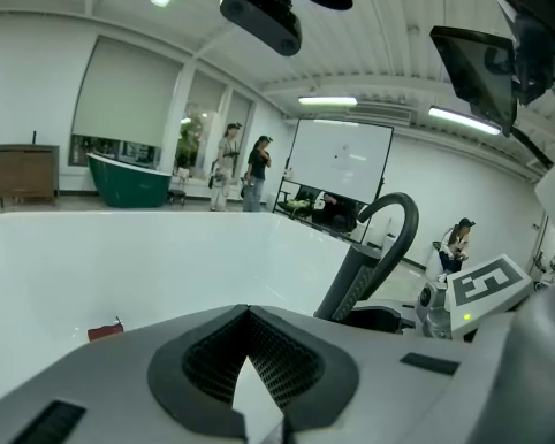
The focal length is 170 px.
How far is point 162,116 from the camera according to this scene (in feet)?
7.472

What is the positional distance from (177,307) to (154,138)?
295.5 cm

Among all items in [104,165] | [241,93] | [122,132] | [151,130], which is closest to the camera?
[104,165]

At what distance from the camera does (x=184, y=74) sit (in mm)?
2159

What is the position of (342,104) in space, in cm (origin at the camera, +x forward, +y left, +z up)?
(325.0, -145.7, 246.9)

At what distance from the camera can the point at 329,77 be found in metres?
2.504

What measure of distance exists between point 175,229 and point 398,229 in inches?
162.00

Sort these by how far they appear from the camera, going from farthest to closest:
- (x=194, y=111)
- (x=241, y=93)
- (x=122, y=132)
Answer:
(x=241, y=93)
(x=194, y=111)
(x=122, y=132)

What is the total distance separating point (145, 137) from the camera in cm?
219.0

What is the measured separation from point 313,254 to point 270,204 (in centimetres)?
351.6

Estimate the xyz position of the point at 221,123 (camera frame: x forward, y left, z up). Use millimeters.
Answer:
(3160, 1093, 2054)

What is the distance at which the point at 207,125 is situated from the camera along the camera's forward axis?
9.926 ft

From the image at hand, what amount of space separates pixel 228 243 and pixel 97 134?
281.4 cm

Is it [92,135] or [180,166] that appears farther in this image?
[180,166]

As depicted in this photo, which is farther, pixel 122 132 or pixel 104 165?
pixel 122 132

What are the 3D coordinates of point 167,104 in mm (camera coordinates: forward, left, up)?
(2242, 1802, 2064)

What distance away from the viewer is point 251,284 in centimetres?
108.6

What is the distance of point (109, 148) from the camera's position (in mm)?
1801

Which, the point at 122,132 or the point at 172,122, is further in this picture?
the point at 172,122

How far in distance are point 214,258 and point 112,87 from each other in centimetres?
304.0

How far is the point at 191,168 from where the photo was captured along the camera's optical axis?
313.8cm

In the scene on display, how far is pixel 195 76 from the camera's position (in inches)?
92.80

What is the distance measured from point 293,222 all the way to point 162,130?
113.86 inches
